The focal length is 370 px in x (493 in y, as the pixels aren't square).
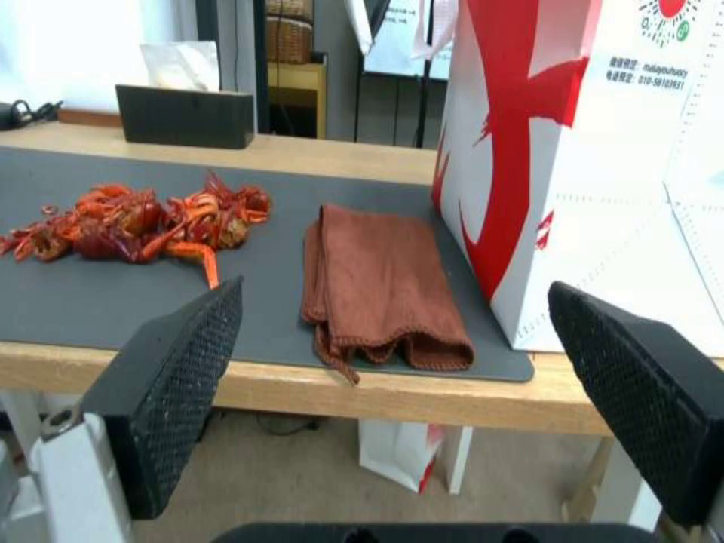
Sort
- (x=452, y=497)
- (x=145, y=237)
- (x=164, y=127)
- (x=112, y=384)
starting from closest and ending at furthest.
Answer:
(x=112, y=384), (x=145, y=237), (x=164, y=127), (x=452, y=497)

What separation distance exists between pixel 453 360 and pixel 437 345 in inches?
0.55

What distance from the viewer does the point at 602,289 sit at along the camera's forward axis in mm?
262

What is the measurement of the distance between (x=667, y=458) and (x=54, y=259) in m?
0.430

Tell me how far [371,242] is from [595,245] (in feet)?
0.630

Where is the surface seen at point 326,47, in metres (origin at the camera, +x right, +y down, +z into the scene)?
(-0.252, -1.137, 2.456)

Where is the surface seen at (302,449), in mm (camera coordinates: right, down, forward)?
(-190, 409, 1129)

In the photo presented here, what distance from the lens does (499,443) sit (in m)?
1.193

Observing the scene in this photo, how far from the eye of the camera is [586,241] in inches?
9.89

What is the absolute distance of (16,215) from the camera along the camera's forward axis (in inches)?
15.67

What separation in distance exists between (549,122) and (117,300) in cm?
33.7

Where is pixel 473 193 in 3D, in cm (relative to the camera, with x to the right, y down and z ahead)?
(10.6, -5.8, 35.4)

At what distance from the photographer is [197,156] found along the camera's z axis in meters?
0.653

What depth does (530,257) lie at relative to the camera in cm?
26.2

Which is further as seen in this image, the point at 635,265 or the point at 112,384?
the point at 635,265

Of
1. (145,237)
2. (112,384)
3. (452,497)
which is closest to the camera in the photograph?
(112,384)

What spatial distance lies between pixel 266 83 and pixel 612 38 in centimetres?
135.4

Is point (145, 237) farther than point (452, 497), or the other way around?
point (452, 497)

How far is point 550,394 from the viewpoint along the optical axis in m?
0.254

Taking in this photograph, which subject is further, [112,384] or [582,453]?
[582,453]

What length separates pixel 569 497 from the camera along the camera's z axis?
1.066 meters

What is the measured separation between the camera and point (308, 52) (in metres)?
2.246

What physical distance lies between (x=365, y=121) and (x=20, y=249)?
2403 millimetres
